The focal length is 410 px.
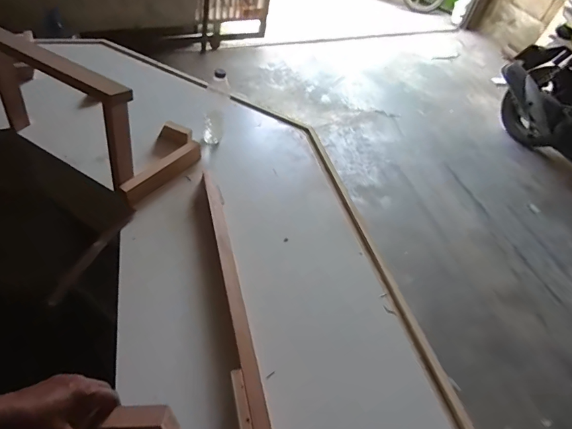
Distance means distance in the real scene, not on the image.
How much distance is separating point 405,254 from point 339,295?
1.342m

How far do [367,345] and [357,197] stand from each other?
55.45 inches

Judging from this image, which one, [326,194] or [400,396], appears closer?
[400,396]

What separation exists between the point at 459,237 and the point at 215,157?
5.257 feet

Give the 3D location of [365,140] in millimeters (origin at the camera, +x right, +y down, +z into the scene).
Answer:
(503, -492, 2754)

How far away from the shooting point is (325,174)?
3.899 ft

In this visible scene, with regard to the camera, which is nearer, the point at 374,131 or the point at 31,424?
the point at 31,424

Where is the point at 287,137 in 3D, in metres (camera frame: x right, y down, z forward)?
(0.000, -0.242, 1.270)

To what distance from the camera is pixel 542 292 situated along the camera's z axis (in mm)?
2133

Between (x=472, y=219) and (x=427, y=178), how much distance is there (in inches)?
12.98

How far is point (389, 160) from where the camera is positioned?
8.612 feet

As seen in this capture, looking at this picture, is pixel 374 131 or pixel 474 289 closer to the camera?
pixel 474 289

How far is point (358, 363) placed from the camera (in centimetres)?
90.0

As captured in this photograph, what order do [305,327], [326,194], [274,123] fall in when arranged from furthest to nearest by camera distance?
[274,123] > [326,194] > [305,327]

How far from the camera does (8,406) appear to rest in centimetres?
44.4

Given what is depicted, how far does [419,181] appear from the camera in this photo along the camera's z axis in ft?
8.312

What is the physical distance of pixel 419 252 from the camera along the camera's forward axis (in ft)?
7.286

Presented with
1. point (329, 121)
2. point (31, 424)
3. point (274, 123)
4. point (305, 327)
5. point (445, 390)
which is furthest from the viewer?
point (329, 121)

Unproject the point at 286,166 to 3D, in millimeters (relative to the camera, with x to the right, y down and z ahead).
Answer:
(-3, -141, 1193)

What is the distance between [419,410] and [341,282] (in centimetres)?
26.6

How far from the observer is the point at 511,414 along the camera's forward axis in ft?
5.552

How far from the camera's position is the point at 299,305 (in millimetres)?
970

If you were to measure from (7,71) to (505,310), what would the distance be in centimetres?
219.8
